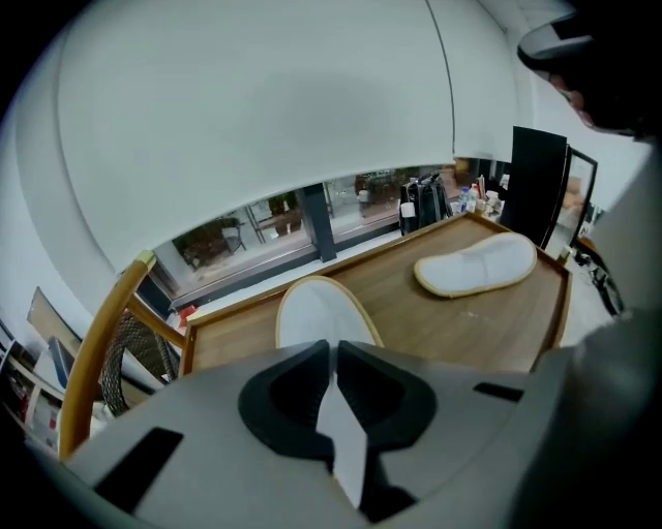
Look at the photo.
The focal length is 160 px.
Looking at this photo, is the spot at pixel (459,282) farther from the camera than the spot at pixel (279,228)? Reply YES or NO.
Answer: NO
which is nearer, the spot at pixel (380,302) or the spot at pixel (364,266)
Use a full sentence.
Answer: From the camera's viewpoint, the closer of the spot at pixel (380,302) and the spot at pixel (364,266) is the spot at pixel (380,302).
Please determine how far apart the spot at pixel (459,282) and the spot at pixel (227,229) are. Report lengths in m. Use a full sentence.
Answer: The distance from the spot at pixel (459,282) to the spot at pixel (227,229) is 0.987 m.
The spot at pixel (261,142) and the spot at pixel (227,229): which one is nearer to the camera? Use a full sentence.
Answer: Comparing how far the spot at pixel (261,142) and the spot at pixel (227,229) are from the camera, the nearer is the spot at pixel (261,142).
What's the range from the camera to the spot at pixel (216,241)? Report lengths in m. Use a full sentence.
Answer: The spot at pixel (216,241) sits 0.783 m from the camera.
